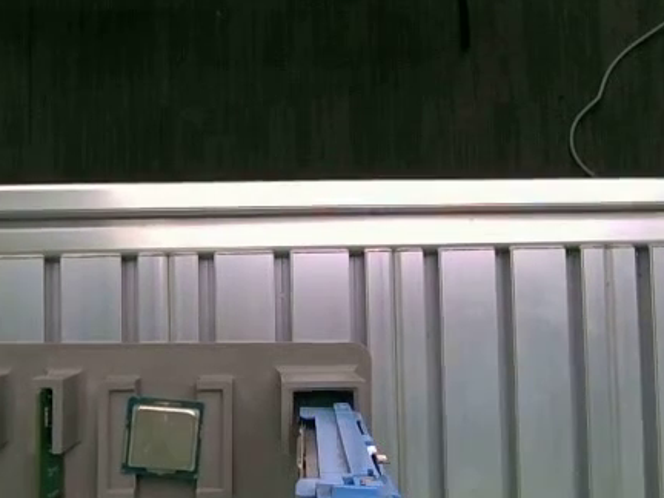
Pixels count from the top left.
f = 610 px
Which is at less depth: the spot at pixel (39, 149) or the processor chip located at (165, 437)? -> processor chip located at (165, 437)
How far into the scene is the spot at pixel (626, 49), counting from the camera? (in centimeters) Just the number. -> 125.2
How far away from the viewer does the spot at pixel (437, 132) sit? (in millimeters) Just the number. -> 1189
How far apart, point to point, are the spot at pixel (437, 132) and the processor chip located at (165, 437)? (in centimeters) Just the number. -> 99.6
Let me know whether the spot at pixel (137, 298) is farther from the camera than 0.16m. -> Yes.
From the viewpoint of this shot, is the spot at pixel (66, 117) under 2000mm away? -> Yes.
